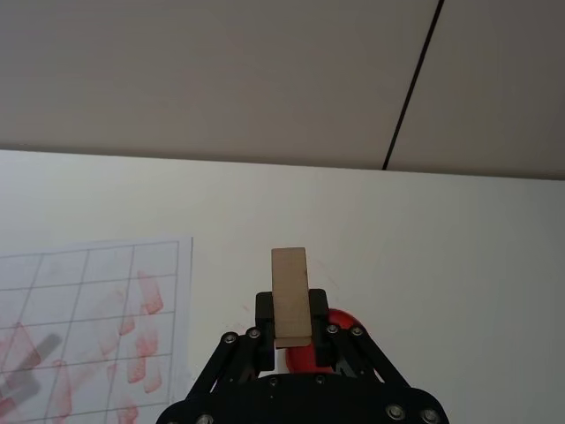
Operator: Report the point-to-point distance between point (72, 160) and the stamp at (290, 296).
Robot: 31.2 cm
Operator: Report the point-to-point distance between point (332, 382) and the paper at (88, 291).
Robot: 25.4 cm
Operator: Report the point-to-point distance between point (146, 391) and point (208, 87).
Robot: 26.5 cm
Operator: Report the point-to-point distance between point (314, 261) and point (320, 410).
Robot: 21.8 cm
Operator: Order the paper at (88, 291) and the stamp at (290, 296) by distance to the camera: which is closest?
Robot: The stamp
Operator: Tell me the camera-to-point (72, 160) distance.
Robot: 36.4 cm
